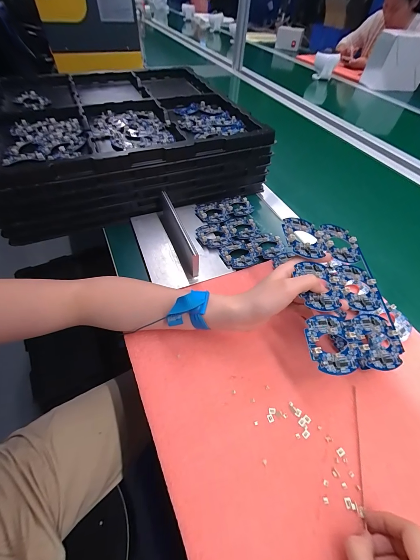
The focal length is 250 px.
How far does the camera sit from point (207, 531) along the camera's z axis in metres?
0.231

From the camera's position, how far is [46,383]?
26.09 inches

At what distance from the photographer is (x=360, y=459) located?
26.8cm

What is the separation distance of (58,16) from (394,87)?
1459 millimetres

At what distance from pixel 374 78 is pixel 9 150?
155.6cm

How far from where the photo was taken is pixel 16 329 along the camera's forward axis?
28.9 cm

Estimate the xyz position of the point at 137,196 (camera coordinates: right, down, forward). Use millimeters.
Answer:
(-137, -159, 472)

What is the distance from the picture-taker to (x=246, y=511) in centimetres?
23.9

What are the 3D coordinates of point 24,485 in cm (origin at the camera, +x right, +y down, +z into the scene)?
(-27.6, 30.6, 37.5)

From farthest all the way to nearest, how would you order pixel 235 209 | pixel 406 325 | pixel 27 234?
pixel 235 209 > pixel 27 234 > pixel 406 325

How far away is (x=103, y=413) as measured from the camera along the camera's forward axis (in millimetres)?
481

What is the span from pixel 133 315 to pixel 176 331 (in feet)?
0.202

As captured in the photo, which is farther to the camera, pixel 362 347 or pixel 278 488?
pixel 362 347

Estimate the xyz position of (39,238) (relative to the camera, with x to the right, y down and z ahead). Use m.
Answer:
(-0.313, -0.076, 0.457)

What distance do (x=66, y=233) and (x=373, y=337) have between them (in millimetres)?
530

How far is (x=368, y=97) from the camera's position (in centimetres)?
125.8

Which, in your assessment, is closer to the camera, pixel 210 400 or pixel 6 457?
pixel 210 400

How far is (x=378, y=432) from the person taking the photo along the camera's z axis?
11.19 inches

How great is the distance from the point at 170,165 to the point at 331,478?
49.8 centimetres

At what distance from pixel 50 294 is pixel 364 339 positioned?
1.259 feet

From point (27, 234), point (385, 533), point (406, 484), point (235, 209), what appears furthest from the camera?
point (235, 209)

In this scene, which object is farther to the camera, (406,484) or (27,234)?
(27,234)

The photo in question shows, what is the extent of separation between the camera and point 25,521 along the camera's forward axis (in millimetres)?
354
